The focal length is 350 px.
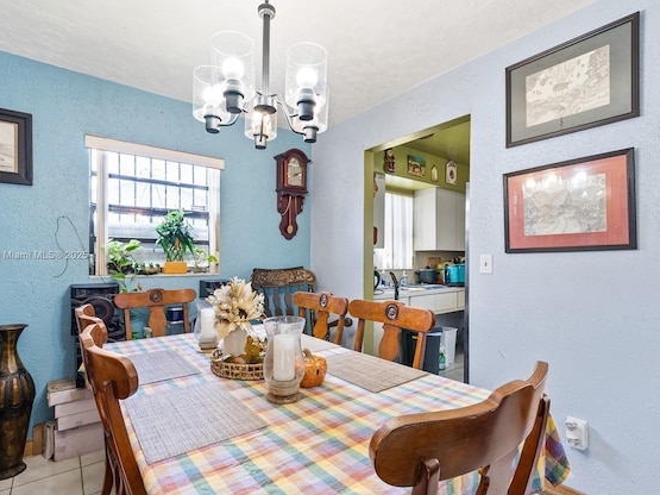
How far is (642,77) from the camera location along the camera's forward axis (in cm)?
167

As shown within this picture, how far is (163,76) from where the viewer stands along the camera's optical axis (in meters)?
2.45

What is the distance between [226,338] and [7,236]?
1847mm

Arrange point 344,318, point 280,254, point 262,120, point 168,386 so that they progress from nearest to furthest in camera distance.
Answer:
point 168,386 → point 262,120 → point 344,318 → point 280,254

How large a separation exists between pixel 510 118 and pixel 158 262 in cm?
267

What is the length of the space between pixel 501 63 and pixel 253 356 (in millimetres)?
2179

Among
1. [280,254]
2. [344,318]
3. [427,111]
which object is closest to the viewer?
[344,318]

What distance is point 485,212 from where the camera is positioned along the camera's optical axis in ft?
7.27

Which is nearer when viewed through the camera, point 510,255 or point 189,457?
point 189,457

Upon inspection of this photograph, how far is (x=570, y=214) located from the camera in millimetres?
1858

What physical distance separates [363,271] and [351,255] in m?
0.21

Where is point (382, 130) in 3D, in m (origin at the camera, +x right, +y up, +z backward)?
(0.42, 0.95, -2.89)

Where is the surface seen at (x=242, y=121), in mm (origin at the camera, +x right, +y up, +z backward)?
(-799, 1131, -3152)

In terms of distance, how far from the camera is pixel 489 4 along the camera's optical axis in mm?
1811

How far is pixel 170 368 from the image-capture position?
134 cm

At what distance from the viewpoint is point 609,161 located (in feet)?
5.73

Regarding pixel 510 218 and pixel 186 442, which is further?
pixel 510 218

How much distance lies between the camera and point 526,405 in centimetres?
55

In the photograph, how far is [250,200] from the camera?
3205 millimetres

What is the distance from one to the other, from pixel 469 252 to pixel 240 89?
1717 millimetres

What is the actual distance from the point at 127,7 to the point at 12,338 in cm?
196

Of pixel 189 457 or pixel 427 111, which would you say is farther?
pixel 427 111

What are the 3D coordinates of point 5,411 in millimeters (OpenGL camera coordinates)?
(-1846, -930, -1886)
